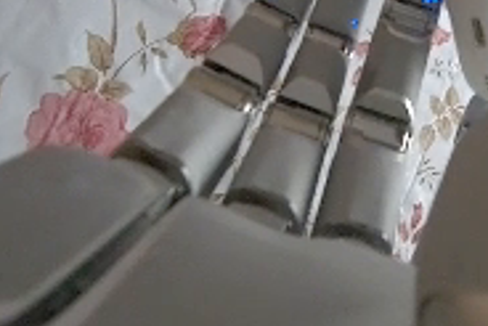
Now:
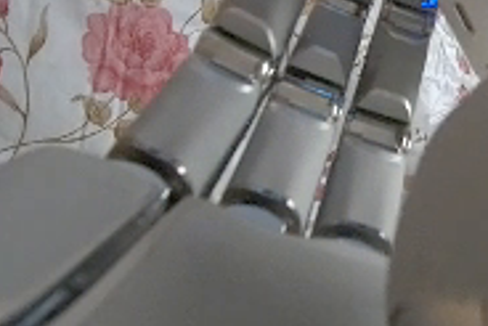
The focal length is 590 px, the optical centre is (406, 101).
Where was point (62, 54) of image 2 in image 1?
[4, 124]
